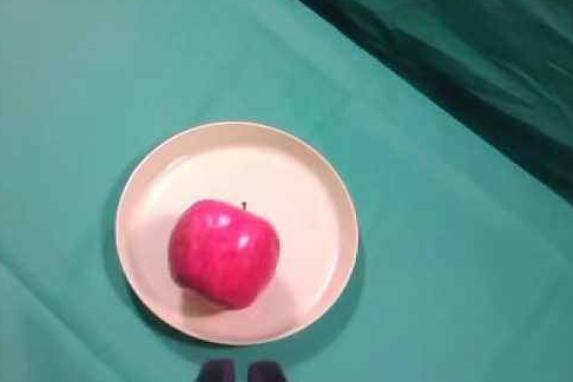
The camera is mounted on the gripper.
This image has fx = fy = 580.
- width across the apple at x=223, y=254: 3 in
